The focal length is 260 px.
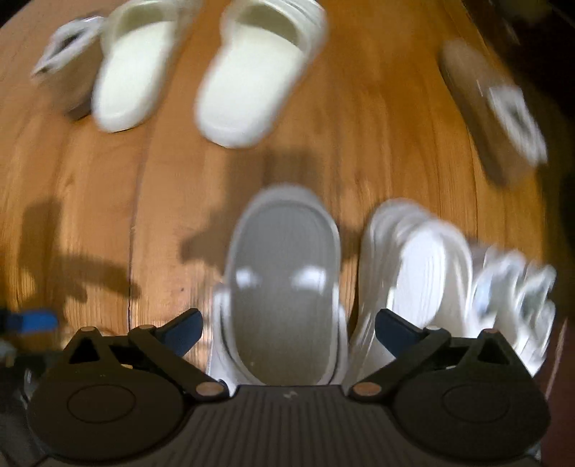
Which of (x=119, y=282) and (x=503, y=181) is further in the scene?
(x=503, y=181)

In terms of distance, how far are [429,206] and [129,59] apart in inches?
16.44

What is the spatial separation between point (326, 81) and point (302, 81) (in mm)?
30

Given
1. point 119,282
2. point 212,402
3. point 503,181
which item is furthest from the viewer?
point 503,181

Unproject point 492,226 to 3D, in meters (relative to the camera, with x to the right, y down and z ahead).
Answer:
(0.296, -0.032, 0.313)

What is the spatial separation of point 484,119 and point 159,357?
1.407 feet

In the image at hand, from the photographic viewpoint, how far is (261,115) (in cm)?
24.7

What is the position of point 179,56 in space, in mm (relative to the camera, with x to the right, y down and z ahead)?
(-145, -252, 266)

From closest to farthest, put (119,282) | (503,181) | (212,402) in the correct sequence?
(212,402) → (119,282) → (503,181)

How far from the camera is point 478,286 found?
0.761 ft

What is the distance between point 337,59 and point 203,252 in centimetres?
29.8

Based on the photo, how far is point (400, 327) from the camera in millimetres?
99

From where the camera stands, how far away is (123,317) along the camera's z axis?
0.794ft

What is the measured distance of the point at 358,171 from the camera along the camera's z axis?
0.288 meters

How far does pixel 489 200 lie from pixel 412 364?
37.4 centimetres

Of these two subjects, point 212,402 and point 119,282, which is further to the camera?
point 119,282

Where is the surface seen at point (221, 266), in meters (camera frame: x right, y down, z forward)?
(-0.067, 0.018, 0.262)

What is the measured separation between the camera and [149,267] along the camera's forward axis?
25.0 centimetres

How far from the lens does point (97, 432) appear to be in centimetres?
3.4

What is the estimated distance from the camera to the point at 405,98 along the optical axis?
0.304 meters

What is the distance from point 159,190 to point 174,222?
0.039 meters

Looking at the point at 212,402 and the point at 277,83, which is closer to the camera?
the point at 212,402

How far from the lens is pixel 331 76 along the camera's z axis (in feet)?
0.955
